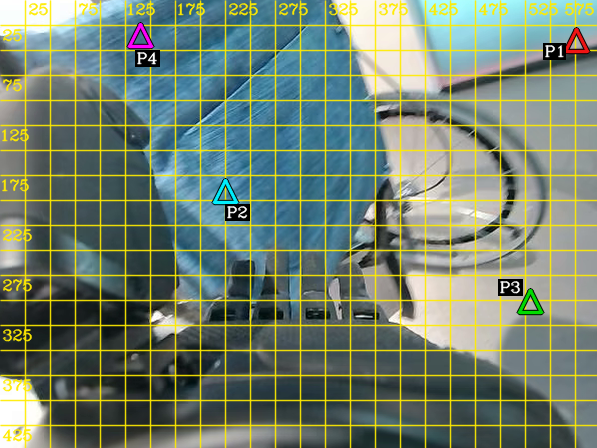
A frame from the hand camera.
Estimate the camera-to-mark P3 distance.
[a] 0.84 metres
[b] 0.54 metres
b
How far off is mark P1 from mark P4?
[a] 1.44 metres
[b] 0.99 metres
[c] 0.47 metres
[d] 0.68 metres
a
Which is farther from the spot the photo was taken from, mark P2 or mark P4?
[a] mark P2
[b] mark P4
a
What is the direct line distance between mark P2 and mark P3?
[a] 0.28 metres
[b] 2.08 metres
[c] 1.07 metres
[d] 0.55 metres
d
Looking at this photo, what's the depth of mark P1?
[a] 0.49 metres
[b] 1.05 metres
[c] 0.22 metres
b
